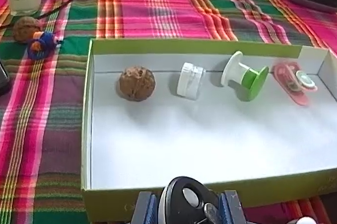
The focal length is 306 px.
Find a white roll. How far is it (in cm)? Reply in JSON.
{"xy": [189, 79], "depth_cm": 24.0}
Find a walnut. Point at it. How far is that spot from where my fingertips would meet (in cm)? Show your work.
Where the fingertips would meet: pixel (185, 202), depth: about 13.1 cm
Walnut: pixel (137, 83), depth: about 23.2 cm
Ahead = object depth - fingertip depth = 23.2 - 13.1 = 10.1 cm
Right of the fingertips: about -3.8 cm
Down from the fingertips: about -6.5 cm
Distance = sqrt(ahead^2 + right^2 + down^2) = sqrt(10.1^2 + (-3.8)^2 + (-6.5)^2) = 12.6 cm
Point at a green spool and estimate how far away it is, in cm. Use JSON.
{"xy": [246, 75], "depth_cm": 25.4}
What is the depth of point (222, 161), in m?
0.22
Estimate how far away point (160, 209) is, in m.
0.11
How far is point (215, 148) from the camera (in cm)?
22.3
